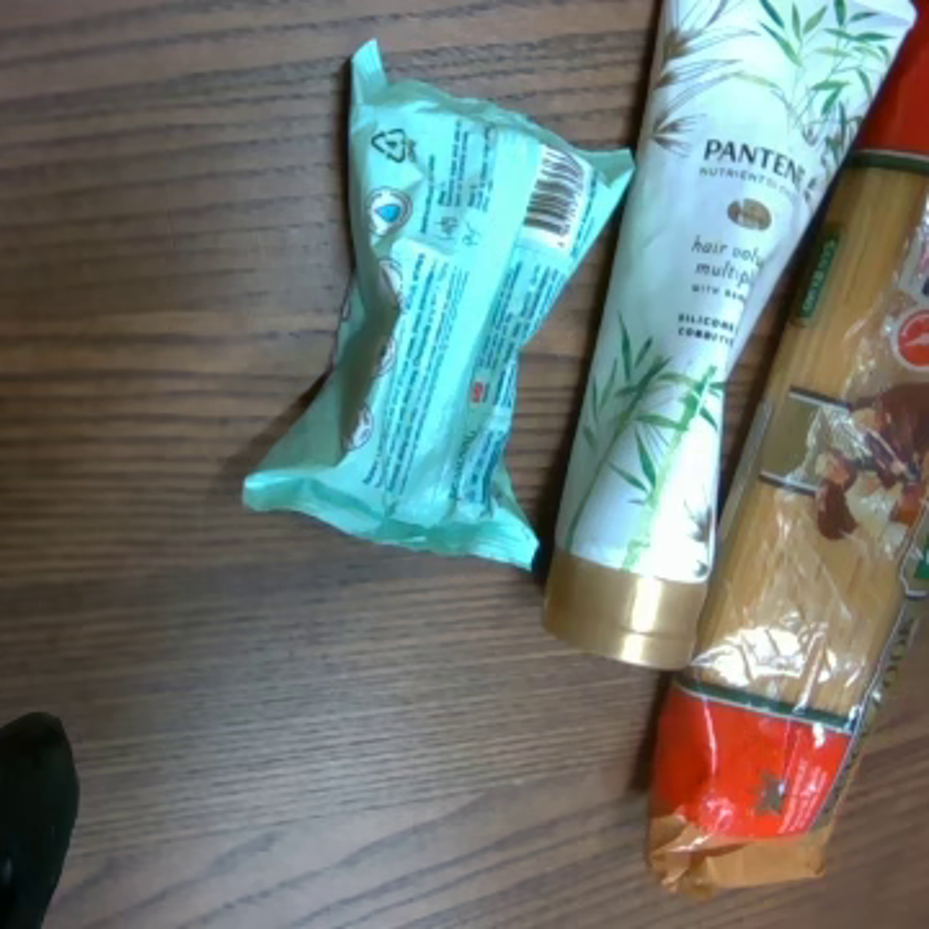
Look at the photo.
What is the forward (approach-axis) distance from the jaw tips to the cream tube, in cm? Use a full sentence.
In the gripper's forward direction, the gap from the tips to the cream tube measures 18.8 cm.
How far does the hand have to reach forward to get level with the green packet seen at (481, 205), in cm? Use a full sentence.
The approach depth from the fingertips to the green packet is about 15.4 cm.
The gripper needs to line up with the green packet; what side-to-side move does that take, in cm? Use a full sentence.
Measured left/right from the fingertips, the green packet sits 0.4 cm to the left.
left/right distance from the fingertips to the cream tube
In cm, please. Use a full sentence.
The lateral shift required before the jaws line up with the cream tube is 7.6 cm to the right.
